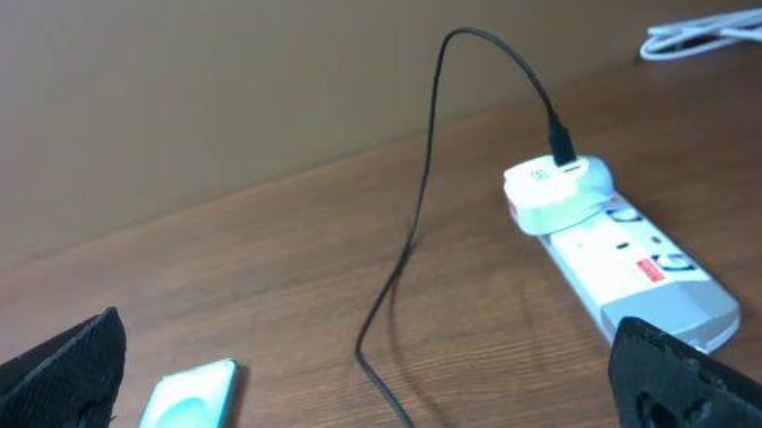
Q: Report the horizontal and vertical correction that brings the gripper in line with the phone at column 187, row 413.
A: Needs 0.123 m to the left and 0.229 m down to point at the phone at column 187, row 413.
Q: With 0.07 m more along my pointing direction, would I still be short of the phone at column 187, row 413? Write 1 for yes and 0 for no.
A: 1
